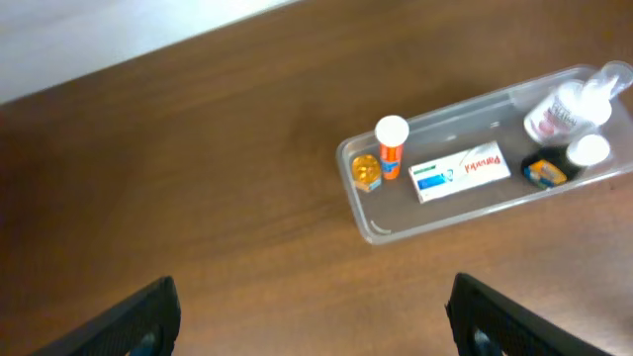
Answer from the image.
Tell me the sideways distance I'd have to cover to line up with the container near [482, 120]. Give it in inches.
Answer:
right: 9.0
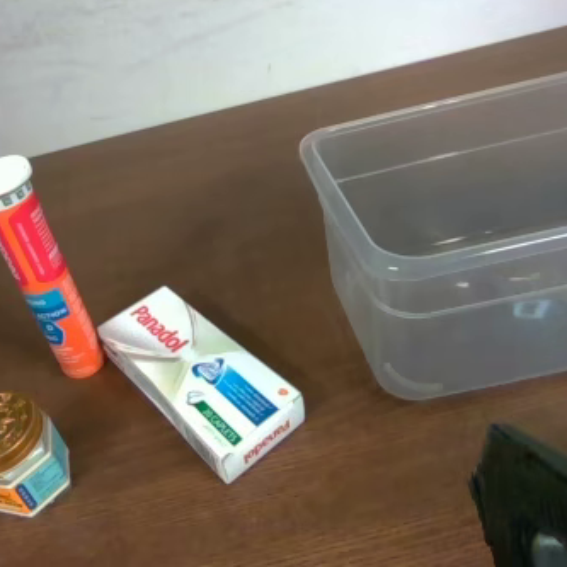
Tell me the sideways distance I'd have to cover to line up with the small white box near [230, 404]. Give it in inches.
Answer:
right: 0.3
